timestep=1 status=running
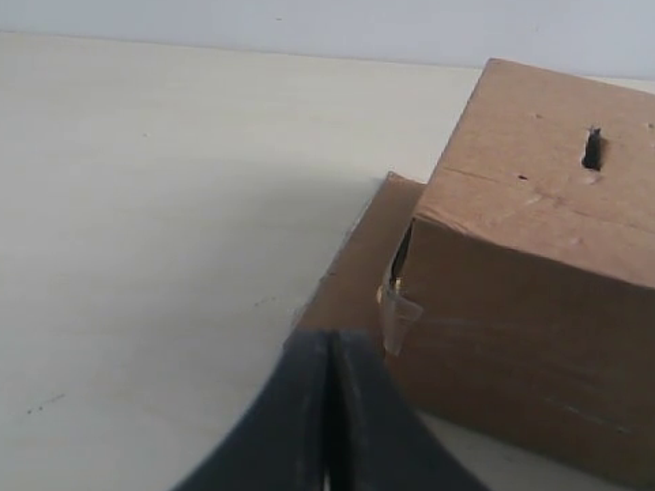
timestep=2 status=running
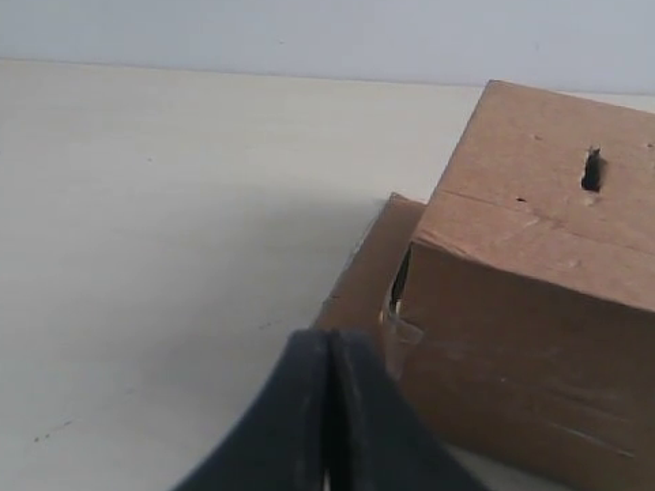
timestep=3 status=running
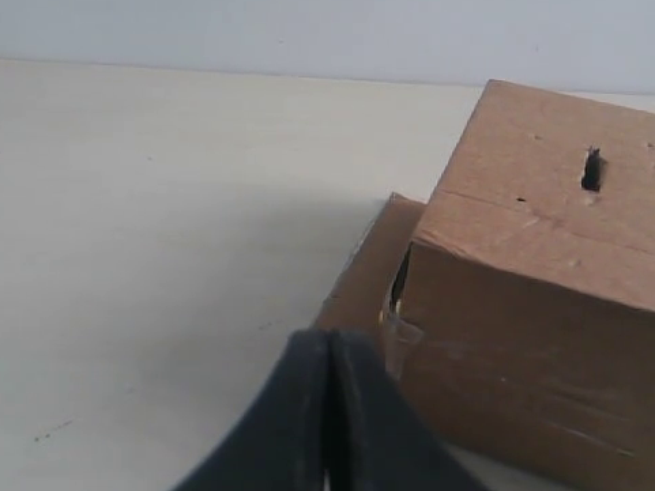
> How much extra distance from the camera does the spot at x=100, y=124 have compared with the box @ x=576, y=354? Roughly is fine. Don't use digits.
Twenty-eight centimetres
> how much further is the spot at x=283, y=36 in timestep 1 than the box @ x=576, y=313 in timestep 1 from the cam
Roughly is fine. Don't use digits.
Thirty-seven centimetres
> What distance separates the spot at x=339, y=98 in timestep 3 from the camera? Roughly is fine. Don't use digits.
Sixty-two centimetres
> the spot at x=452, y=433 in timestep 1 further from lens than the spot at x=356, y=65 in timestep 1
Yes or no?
No
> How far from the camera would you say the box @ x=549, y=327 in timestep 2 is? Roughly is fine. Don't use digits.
Twenty-seven centimetres
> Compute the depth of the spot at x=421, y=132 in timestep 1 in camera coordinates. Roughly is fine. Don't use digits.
Fifty-five centimetres
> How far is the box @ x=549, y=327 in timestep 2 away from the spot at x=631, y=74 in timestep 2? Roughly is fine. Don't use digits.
Forty-eight centimetres
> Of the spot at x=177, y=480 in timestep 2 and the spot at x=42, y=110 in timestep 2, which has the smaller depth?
The spot at x=177, y=480 in timestep 2
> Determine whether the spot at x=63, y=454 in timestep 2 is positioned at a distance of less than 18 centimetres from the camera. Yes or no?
No
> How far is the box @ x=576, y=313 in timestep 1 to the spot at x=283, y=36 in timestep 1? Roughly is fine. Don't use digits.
Forty-six centimetres
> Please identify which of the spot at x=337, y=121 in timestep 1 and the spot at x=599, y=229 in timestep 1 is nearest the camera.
The spot at x=599, y=229 in timestep 1
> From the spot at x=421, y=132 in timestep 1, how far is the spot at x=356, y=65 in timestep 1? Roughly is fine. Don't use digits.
Thirteen centimetres
